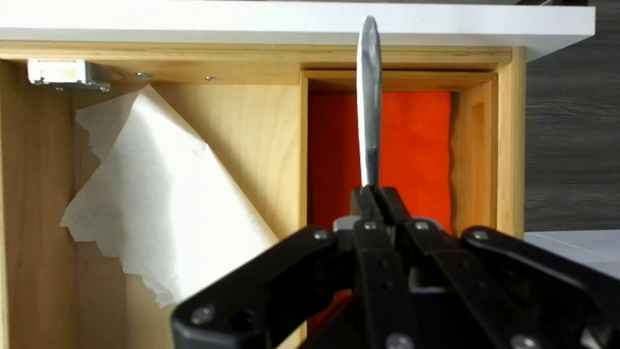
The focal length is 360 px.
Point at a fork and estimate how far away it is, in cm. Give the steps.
Pixel: (369, 97)
Opposite edges: (357, 100), (381, 100)
Span in the image = 381 - 357 = 24 px
True span: about 1.1 cm
Depth = focal length * true span / span in the image = 360 * 1.1 / 24 = 16.5 cm
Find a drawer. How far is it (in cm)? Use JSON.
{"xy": [511, 146], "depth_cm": 25.9}
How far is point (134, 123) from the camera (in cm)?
31.0
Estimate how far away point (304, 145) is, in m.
0.28
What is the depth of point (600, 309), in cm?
9.0
